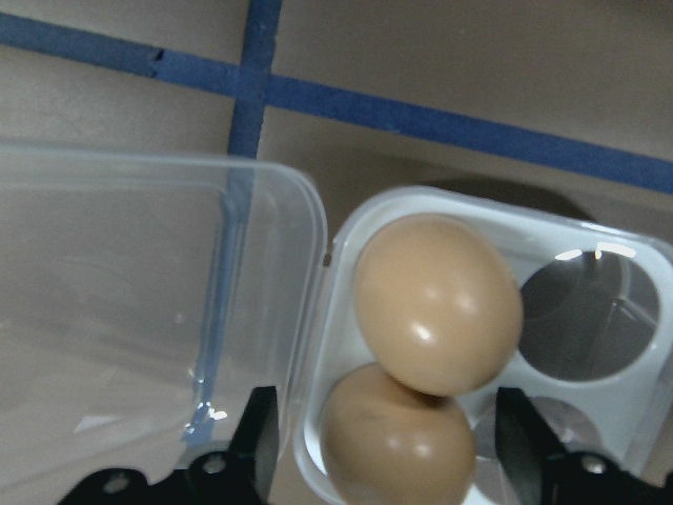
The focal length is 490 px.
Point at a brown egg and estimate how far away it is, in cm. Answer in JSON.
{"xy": [440, 310], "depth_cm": 11.3}
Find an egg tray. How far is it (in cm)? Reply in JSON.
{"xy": [613, 412], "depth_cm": 14.7}
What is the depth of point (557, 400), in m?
0.148
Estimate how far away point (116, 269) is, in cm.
17.4
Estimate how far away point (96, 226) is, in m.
0.171
